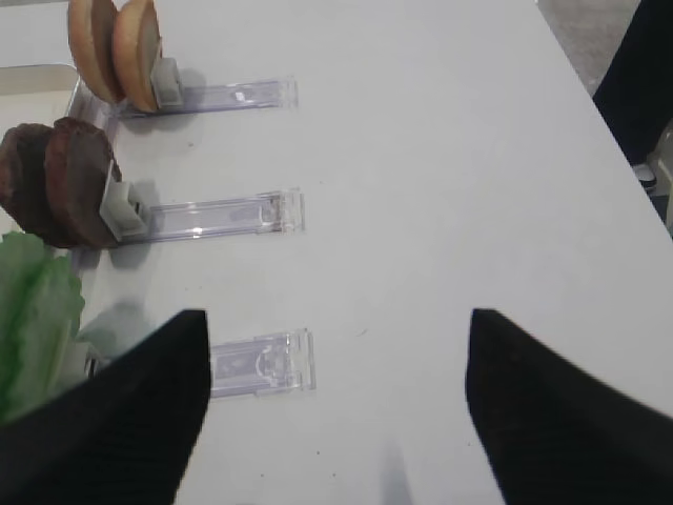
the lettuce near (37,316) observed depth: 0.258 m
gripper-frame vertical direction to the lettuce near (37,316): down
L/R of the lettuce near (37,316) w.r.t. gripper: left
